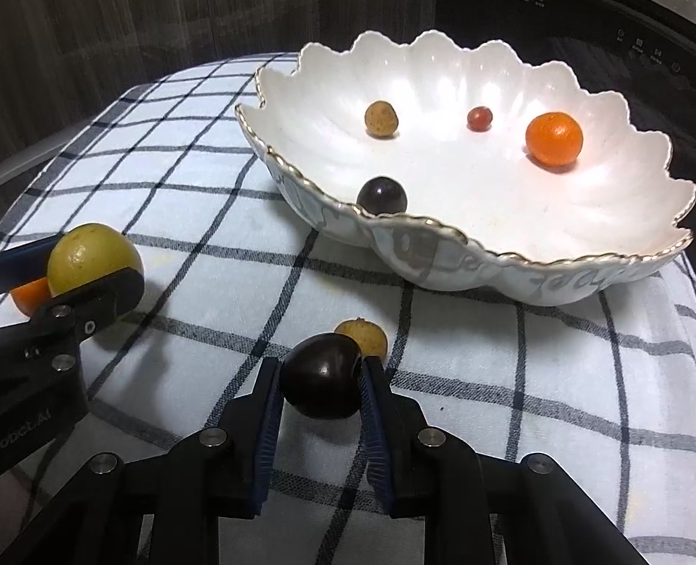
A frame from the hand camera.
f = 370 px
What's nearer the camera in this picture, the surface at (x=276, y=559) or the surface at (x=166, y=100)?

The surface at (x=276, y=559).

How much extra depth does the surface at (x=600, y=363) have over the surface at (x=600, y=265) (centimeters)?

5.2 centimeters.

Which is the more distant of the surface at (x=294, y=147) and the surface at (x=129, y=141)?

The surface at (x=129, y=141).

If I drew a straight line from the surface at (x=129, y=141) to the surface at (x=294, y=147), how long would it be (centimeters)?

18.6 centimeters.

